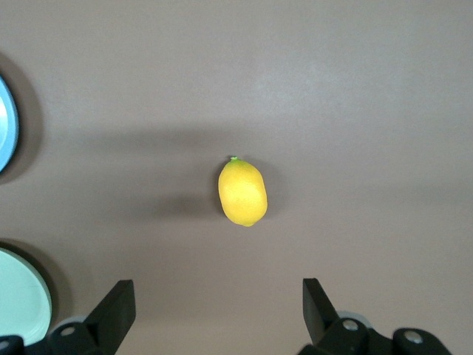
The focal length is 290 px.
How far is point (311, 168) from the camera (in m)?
0.393
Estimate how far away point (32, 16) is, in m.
0.358
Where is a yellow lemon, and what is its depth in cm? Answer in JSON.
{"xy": [242, 193], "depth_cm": 34.4}
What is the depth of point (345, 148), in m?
0.387
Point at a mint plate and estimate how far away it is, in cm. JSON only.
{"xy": [21, 303], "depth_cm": 43.8}
